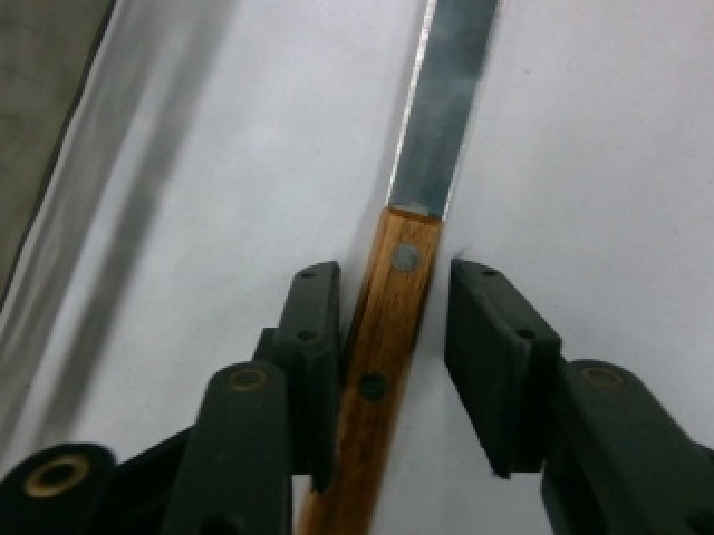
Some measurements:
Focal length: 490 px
How far does the camera sit from point [306, 183]? The distance from the camera to point [306, 183] comes out to 110 mm.
Let me know the depth of the wooden handle at [387, 335]. The z-distance from the camera to the wooden handle at [387, 335] is 92 mm.
Say whether the steel blade at [447, 110] is located less than 74 mm from the camera that shot this. no
what's the real distance point [688, 34] to the steel blade at [447, 110] Taking depth into account, point [688, 34] and the steel blade at [447, 110] are 57 mm apart.
Estimate, in the real 3D scene, the distance from the wooden handle at [387, 335] to point [306, 183]. The real-world distance between the wooden handle at [387, 335] and point [306, 183] is approximately 40 mm.
Report the depth value at point [527, 511]. The z-distance from the camera to point [527, 511] is 111 mm.
Kindly provide the distance between point [404, 34] and point [143, 183]. The actual distance between point [404, 34] and point [143, 183] is close to 68 mm.
